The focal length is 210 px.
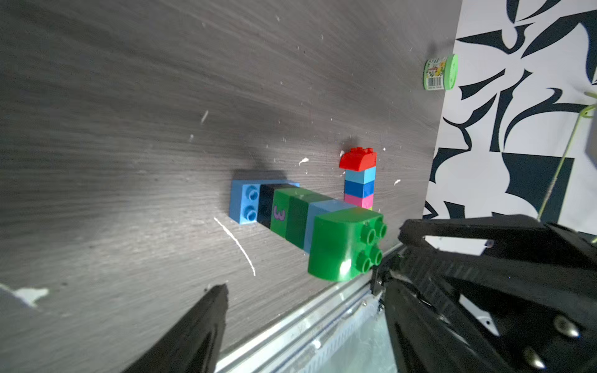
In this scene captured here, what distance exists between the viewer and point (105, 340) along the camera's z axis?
0.437 feet

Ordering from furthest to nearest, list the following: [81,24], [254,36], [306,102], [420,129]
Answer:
[420,129] > [306,102] > [254,36] > [81,24]

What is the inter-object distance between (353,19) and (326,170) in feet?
0.58

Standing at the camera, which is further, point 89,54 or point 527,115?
point 527,115

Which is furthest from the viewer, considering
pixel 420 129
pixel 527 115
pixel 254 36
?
pixel 527 115

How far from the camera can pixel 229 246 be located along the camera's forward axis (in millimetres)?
186

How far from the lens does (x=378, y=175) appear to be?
0.38m

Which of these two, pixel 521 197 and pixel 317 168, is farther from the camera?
pixel 521 197

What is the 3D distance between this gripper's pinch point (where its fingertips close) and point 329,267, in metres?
0.02

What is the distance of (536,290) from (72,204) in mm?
229

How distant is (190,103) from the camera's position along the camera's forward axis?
14.5cm

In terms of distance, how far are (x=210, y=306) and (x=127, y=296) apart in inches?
3.71

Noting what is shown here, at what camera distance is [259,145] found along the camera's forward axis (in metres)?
0.19

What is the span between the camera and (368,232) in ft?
0.38

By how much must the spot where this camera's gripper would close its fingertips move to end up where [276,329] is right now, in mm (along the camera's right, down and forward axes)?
(-33, 118, 155)

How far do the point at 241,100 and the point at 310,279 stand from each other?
0.757ft

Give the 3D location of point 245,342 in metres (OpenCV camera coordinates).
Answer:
(-0.061, 0.159, 0.218)

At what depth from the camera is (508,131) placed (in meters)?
0.60

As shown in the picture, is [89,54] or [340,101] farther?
[340,101]

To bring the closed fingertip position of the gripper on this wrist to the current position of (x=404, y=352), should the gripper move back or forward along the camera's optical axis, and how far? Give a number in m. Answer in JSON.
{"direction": "back", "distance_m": 0.020}

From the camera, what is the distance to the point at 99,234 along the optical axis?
0.402 feet

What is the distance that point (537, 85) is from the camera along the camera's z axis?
1.846 ft

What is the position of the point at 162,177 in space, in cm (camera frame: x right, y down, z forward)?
(-9.5, -0.1, 14.0)

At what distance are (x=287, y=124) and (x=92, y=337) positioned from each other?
0.20 meters

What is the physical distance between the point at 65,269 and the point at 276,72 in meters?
0.19

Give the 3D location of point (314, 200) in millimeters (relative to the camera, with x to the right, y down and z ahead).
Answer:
(8, 13, 148)

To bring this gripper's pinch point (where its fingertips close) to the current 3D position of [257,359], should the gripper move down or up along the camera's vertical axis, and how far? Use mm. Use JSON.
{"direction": "down", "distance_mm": 140}
